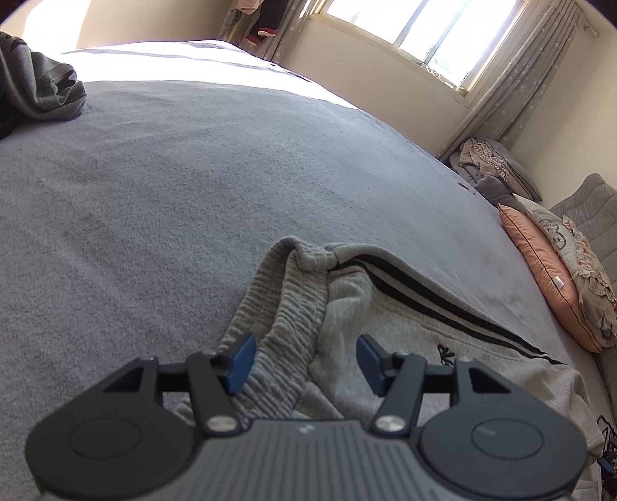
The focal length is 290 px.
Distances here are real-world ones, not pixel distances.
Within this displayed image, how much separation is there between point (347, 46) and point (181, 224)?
235.1 cm

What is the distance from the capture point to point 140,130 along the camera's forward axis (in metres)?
0.295

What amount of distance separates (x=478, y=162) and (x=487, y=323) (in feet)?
5.950

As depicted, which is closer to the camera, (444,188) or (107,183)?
(107,183)

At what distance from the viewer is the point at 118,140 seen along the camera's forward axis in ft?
0.855

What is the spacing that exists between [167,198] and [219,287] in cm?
10.9

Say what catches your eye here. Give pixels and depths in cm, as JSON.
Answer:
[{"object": "bed", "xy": [192, 192], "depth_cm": 25.9}, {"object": "grey sweatpants", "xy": [405, 331], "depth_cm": 22.8}]

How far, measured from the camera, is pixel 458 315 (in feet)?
0.855

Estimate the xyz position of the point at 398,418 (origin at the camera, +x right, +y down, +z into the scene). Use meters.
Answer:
(0.022, 0.036, 0.062)

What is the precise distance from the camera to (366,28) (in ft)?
5.562

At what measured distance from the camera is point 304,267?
0.628 ft

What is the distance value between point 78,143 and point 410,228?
19.11 inches

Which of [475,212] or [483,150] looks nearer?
[475,212]

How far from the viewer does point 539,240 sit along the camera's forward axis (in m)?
0.787

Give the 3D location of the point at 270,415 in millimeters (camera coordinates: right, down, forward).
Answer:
(-19, 73, 132)

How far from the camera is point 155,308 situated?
0.167m

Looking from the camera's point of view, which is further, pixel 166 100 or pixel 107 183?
pixel 166 100

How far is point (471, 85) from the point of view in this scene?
5.582 feet
